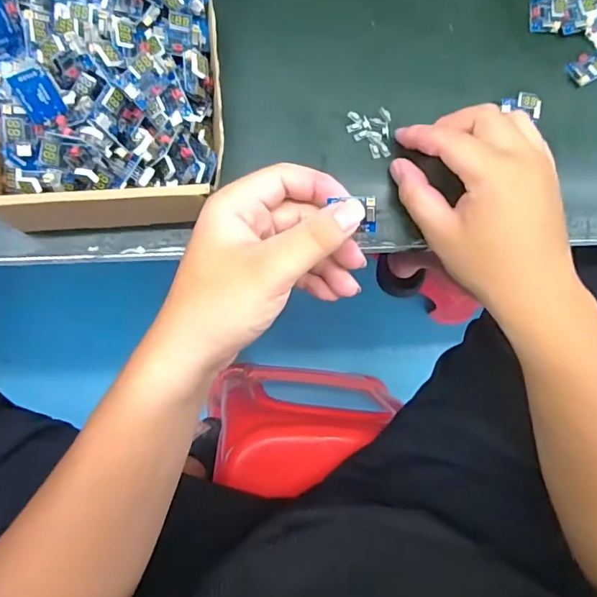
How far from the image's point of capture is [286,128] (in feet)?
1.160

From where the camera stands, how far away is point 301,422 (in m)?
0.635

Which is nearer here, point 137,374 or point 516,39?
point 137,374

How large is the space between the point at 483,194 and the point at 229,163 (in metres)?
0.172

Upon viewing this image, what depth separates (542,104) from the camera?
0.370 metres

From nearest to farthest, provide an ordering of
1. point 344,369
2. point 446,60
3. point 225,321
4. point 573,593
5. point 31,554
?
point 225,321 < point 31,554 < point 446,60 < point 573,593 < point 344,369

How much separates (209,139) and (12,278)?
1.220 meters

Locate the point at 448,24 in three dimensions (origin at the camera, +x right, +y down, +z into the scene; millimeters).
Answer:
(117, -217, 373)

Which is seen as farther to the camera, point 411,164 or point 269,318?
point 411,164

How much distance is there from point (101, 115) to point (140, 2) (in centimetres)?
8.0

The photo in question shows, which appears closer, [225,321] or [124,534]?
[225,321]

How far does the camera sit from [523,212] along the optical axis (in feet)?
0.954

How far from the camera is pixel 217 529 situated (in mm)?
506

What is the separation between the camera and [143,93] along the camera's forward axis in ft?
0.906

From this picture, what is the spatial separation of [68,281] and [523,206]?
1.363 metres

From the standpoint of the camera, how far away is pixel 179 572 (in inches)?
19.02

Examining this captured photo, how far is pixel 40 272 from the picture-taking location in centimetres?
133.8

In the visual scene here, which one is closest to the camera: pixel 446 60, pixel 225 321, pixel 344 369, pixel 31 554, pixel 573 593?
pixel 225 321

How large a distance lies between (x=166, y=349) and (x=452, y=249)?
18.7cm

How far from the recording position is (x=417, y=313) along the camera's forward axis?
996 millimetres

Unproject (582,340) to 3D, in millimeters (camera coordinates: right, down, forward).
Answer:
(172, 24, 304)

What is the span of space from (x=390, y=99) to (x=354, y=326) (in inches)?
28.88

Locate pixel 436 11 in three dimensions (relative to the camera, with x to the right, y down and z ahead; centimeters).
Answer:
(10.8, -22.8, 37.2)
